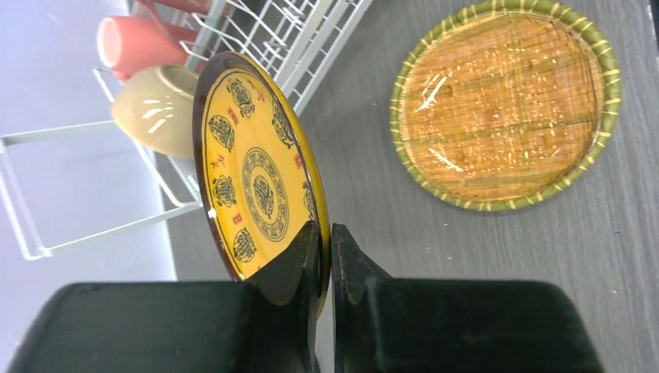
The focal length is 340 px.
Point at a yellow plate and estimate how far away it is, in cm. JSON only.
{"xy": [257, 170], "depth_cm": 18.5}
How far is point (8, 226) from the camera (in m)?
0.488
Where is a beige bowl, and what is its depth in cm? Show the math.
Location: (151, 106)
Edges: (151, 149), (156, 67)
Size in the image = √((156 - 151)² + (149 - 67)²) = 82 px
True size ≈ 8.4 cm
Distance from the camera = focal length × true size / size in the image = 340 × 8.4 / 82 = 34.8 cm
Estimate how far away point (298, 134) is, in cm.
13.0
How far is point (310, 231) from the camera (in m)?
0.123
